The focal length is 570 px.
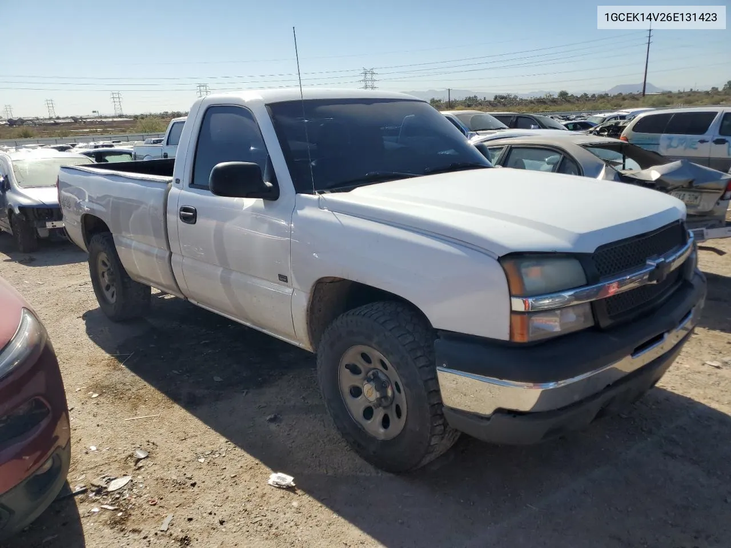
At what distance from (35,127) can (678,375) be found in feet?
299

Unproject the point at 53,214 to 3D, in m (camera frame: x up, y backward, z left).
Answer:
(0.98, -9.43, 5.18)

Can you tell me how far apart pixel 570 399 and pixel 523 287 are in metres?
0.53

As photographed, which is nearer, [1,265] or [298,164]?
[298,164]

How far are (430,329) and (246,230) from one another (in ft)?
4.60

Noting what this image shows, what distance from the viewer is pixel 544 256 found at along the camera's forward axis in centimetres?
234

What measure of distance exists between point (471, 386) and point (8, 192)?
33.7 ft

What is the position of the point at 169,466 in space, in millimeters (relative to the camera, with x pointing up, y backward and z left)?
(-1091, -3219, 1108)

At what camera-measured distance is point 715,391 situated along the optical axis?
379 centimetres

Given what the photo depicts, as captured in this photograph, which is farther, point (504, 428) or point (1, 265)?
point (1, 265)

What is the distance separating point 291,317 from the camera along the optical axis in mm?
3328

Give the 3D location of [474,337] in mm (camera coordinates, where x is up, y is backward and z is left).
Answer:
(-268, -2412, -464)

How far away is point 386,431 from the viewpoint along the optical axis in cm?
293

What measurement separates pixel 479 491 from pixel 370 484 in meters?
0.56

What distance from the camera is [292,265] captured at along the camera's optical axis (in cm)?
320

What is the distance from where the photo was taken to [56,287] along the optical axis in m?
7.27

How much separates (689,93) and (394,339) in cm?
7924

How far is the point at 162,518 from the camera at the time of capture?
280 centimetres

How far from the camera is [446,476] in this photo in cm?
302

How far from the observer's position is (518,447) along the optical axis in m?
3.25

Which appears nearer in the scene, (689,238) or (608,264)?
(608,264)

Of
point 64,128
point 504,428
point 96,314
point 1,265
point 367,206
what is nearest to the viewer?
point 504,428

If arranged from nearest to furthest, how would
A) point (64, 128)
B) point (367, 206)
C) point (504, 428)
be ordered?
point (504, 428), point (367, 206), point (64, 128)
